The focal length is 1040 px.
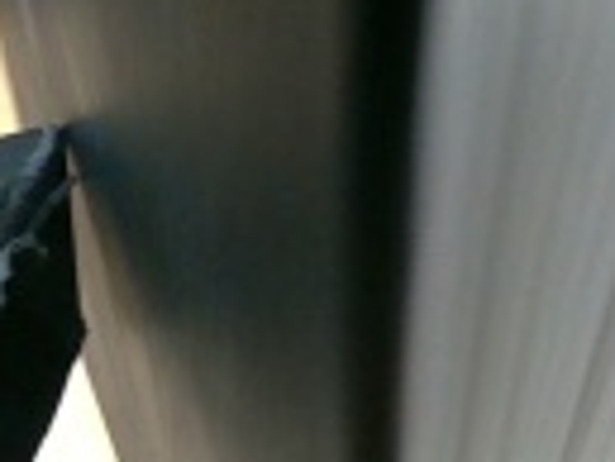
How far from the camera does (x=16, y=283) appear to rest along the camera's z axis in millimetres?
88

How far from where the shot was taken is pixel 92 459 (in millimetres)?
186

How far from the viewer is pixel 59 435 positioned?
0.190 m

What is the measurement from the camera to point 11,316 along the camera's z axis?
0.087 metres

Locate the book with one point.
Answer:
(593, 135)

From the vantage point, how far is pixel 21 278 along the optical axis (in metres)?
0.089

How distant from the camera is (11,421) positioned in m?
0.088
